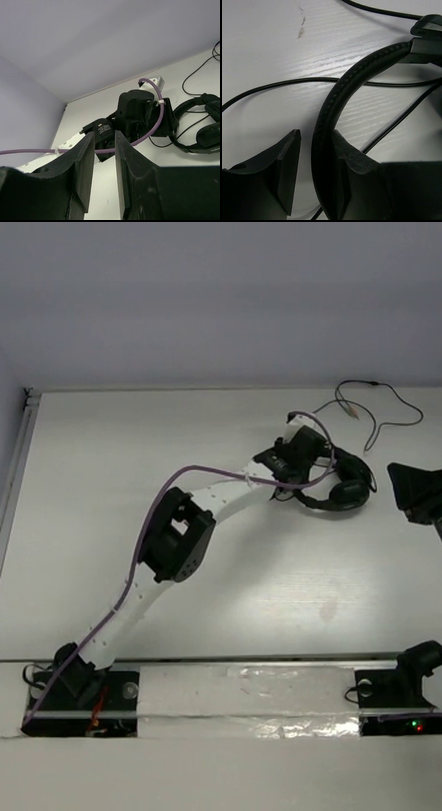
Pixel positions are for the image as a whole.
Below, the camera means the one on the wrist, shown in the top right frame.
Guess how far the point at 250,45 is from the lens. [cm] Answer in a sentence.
From the lens, the point at 250,45 is about 14.1 cm away.

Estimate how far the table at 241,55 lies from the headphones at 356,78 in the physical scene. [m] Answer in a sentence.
The direct distance between the headphones at 356,78 and the table at 241,55 works out to 0.095 m.

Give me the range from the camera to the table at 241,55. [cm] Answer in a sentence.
Relative to the camera, the table at 241,55 sits at a depth of 14.1 cm.

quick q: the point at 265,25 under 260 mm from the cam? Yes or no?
yes

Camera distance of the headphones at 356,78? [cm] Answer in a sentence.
The camera is separated from the headphones at 356,78 by 11.4 cm.

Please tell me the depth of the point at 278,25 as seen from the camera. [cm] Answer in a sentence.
From the lens, the point at 278,25 is about 14.3 cm away.

